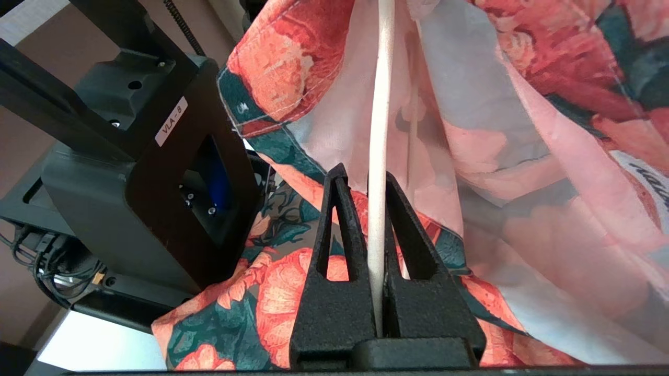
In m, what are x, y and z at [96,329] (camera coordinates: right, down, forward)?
(-0.264, 0.154, 0.368)

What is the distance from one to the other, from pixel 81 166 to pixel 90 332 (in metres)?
0.257

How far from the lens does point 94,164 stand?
0.210 metres

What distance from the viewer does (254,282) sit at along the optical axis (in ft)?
0.998

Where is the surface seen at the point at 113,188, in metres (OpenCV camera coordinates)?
(-0.138, -0.001, 0.208)

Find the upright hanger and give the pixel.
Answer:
(379, 131)

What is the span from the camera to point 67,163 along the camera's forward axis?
213 mm

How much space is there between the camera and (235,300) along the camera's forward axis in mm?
301

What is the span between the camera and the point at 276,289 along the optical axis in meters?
0.302

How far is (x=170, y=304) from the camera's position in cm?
38.3

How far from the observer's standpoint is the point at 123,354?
354 millimetres

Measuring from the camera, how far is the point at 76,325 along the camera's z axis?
0.372m
